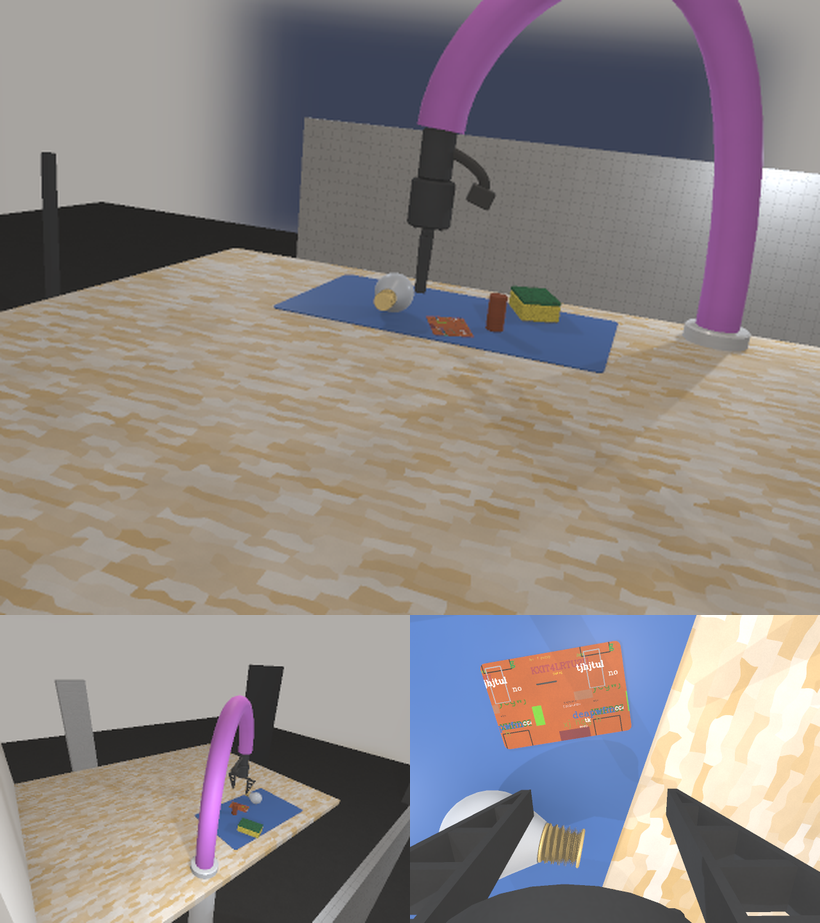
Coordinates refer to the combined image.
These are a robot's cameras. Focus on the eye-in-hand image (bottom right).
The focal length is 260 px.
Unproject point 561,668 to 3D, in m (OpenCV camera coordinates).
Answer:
(-0.033, -0.061, 0.157)

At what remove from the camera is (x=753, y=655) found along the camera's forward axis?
159 millimetres

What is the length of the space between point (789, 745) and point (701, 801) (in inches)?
2.80

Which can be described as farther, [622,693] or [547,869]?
[547,869]

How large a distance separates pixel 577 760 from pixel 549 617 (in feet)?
0.287

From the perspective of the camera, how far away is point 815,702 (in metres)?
0.170

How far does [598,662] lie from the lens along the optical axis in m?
0.157

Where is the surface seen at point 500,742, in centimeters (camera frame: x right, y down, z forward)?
(-7.7, -1.8, 17.4)

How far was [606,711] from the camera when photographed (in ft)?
0.547

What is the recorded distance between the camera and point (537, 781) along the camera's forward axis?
0.603 feet

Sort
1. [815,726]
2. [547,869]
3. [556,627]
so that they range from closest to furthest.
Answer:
[556,627] < [815,726] < [547,869]

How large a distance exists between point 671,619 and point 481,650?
114 millimetres

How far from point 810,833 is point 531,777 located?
21.9cm

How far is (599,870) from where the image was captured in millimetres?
212

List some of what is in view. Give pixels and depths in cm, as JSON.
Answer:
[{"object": "card", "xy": [558, 694], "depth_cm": 16.3}]

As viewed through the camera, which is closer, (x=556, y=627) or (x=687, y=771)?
(x=556, y=627)

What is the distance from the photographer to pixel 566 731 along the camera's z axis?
0.171 metres

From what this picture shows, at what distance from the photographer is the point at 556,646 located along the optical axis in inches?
6.06
